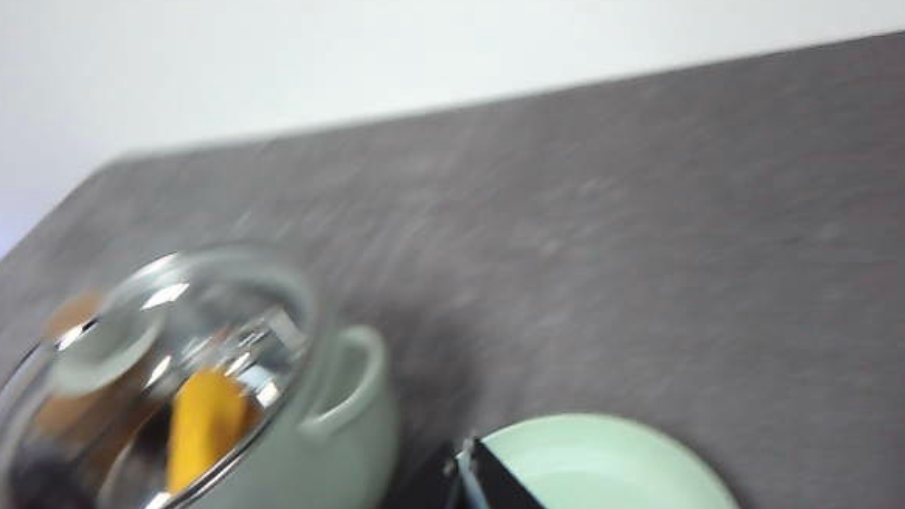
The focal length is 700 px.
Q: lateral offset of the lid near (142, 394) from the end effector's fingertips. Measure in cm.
That's 22.5 centimeters to the left.
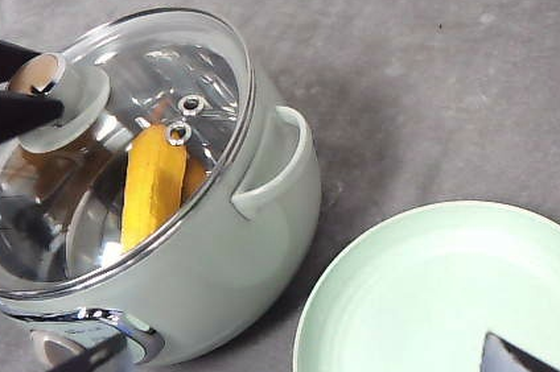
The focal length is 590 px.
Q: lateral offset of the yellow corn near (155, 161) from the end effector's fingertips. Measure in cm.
That's 11.6 centimeters to the left.
